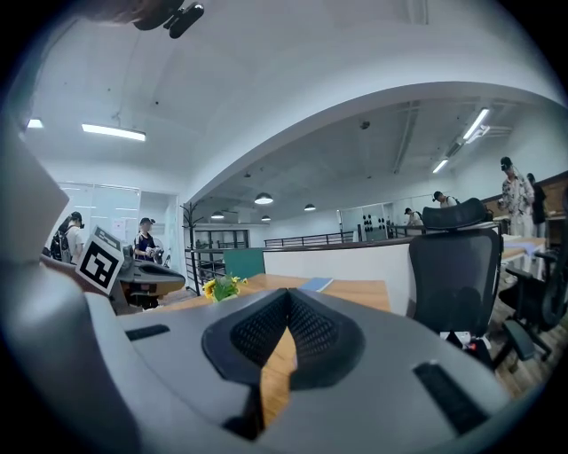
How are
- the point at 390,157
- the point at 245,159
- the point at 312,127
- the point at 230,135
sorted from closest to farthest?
the point at 312,127
the point at 245,159
the point at 230,135
the point at 390,157

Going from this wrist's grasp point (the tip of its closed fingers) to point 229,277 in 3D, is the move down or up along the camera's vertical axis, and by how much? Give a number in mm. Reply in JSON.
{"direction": "down", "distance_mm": 207}

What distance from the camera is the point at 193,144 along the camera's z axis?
2.735m

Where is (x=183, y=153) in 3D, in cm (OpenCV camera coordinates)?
(-279.9, -186.2, 281.1)

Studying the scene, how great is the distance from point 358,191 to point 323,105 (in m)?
4.868

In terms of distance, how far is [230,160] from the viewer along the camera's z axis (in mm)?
1699

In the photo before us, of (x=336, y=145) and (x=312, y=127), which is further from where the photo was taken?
(x=336, y=145)

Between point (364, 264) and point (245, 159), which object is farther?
point (245, 159)

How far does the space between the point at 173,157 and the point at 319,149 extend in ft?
12.864

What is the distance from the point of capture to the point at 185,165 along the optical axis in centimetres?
287.9

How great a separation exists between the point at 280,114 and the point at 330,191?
4.553 m

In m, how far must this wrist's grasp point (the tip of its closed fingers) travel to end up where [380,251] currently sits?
0.819

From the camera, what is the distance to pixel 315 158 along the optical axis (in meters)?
3.747

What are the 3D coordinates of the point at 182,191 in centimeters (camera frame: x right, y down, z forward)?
(-264.2, -78.3, 280.7)

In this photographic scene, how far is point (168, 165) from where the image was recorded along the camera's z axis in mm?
2546

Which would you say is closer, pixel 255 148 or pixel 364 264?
pixel 364 264

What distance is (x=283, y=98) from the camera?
1.211m

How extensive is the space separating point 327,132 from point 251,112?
1.980 m

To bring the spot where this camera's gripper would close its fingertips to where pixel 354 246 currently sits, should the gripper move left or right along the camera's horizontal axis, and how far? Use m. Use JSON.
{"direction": "right", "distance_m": 0.433}

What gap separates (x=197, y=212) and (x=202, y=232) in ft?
2.830

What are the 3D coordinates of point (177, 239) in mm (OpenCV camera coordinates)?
(-2599, 399, 2638)

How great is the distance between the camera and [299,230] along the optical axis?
19.052ft

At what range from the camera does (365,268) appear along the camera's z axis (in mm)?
737

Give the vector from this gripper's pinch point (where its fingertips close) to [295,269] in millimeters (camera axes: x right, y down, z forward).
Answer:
(66, 309, 907)

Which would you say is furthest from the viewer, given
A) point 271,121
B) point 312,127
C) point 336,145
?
point 336,145

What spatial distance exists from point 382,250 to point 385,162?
4984 mm

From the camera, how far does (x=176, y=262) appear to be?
9.006 ft
